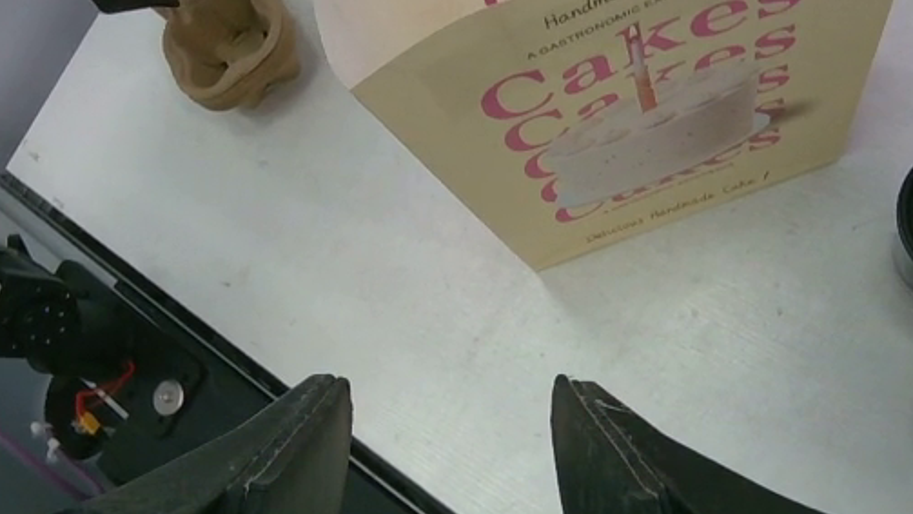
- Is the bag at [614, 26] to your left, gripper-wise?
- no
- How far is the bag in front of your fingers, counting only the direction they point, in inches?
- That'd be 6.3in.
